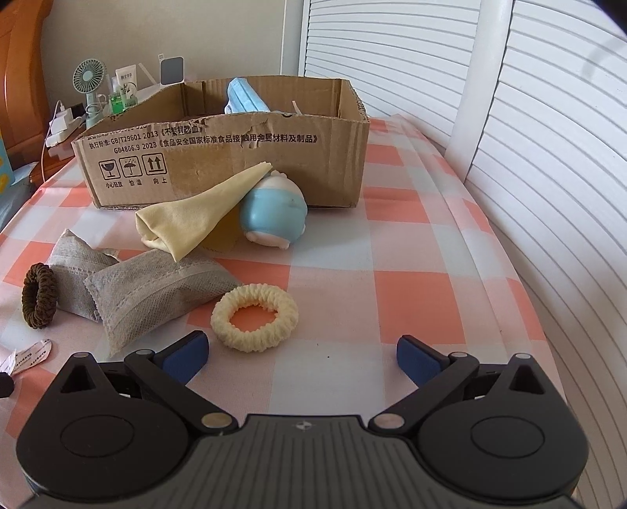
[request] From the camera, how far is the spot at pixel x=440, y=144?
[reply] 417 mm.
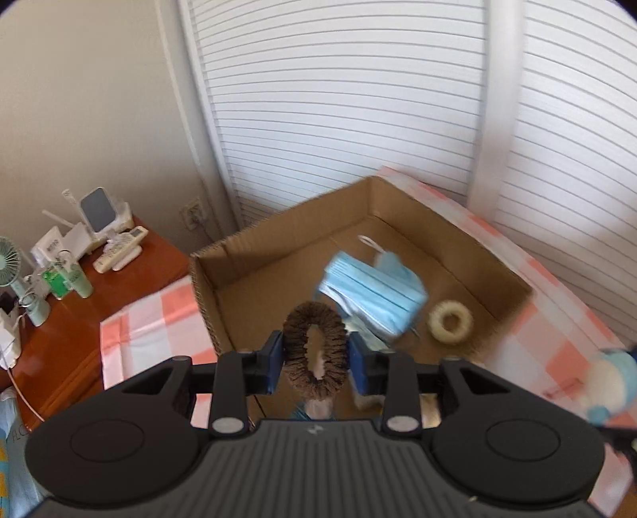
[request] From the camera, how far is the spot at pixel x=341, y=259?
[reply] 245 mm.
